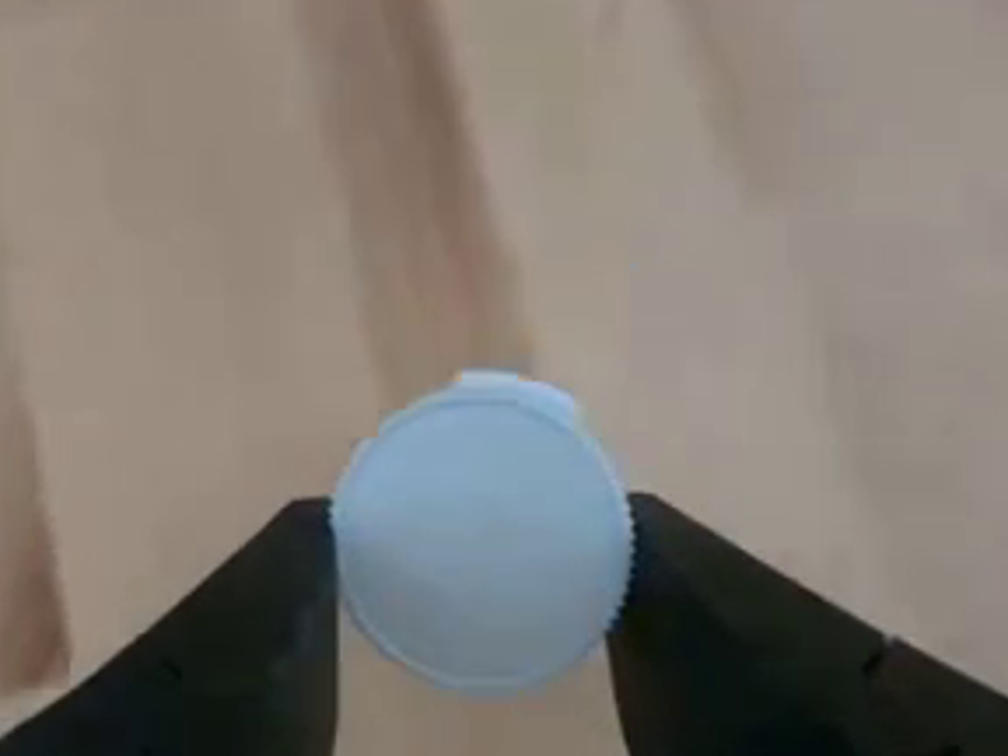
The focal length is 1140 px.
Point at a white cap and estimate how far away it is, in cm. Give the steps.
Pixel: (477, 495)
Endpoints: (407, 411), (559, 674)
Span in pixels = √((559 − 407)² + (674 − 411)²) = 304 px
Real span ≈ 2.6 cm
Depth = focal length × real span ÷ span in pixels = 1140 × 2.6 ÷ 304 = 9.8 cm
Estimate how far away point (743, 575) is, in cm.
8.5
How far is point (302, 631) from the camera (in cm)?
7.8
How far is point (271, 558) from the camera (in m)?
0.089
